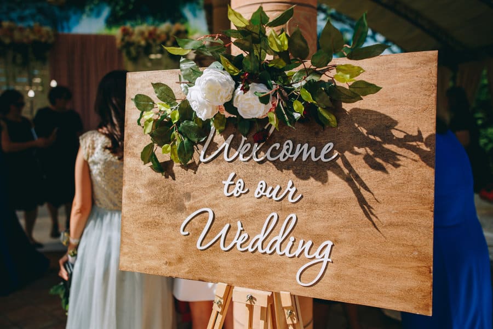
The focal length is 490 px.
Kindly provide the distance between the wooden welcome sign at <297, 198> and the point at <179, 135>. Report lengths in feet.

1.1 ft

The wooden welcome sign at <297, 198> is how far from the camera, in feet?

3.9 ft

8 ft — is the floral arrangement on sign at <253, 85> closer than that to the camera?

yes

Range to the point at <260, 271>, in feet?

4.0 ft

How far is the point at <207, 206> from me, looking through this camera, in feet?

4.1 ft

